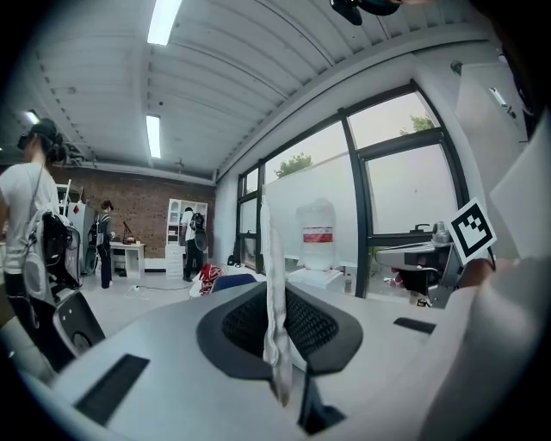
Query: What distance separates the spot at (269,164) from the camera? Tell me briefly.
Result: It's about 2.49 m away.
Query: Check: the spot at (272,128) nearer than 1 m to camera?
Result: nope
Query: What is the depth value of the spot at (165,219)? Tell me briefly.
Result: The camera is 2.82 m from the spot at (165,219).
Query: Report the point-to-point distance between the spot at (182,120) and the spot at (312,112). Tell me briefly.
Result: Around 2.04 m.
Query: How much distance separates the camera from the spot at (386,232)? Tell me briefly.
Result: Depth: 0.98 m.
